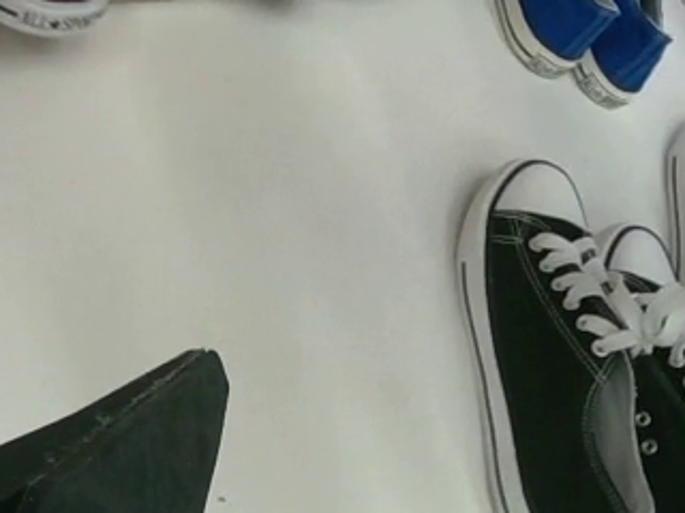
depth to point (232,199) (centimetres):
46.1
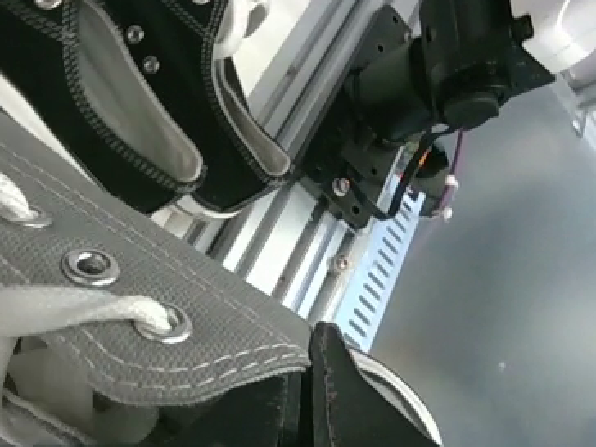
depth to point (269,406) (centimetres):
9.2
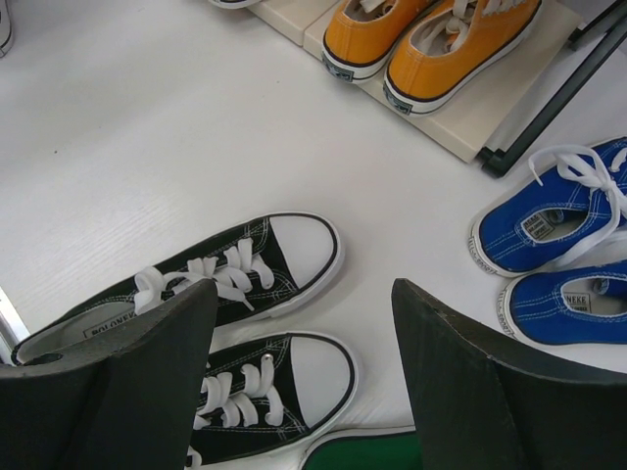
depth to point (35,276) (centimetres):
34.6
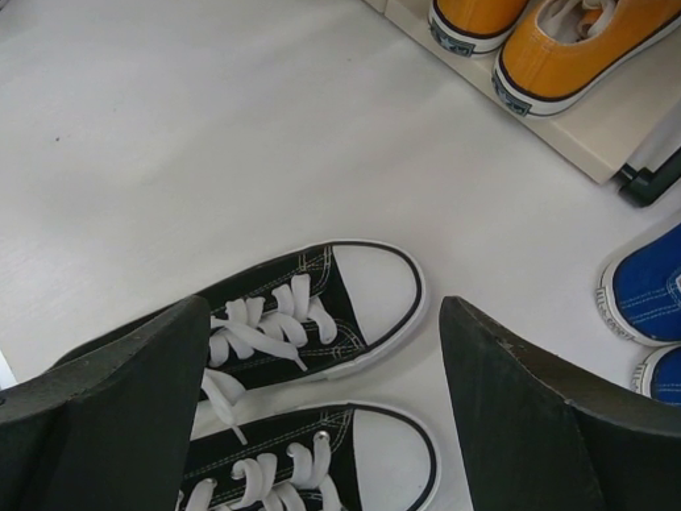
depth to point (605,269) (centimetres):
38.1
